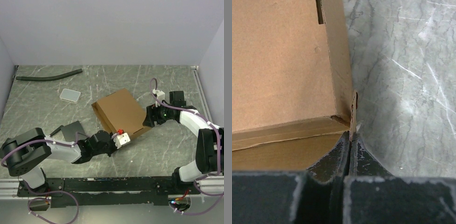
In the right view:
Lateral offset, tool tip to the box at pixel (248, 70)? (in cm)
7 centimeters to the left
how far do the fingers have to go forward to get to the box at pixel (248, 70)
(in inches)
1 inch
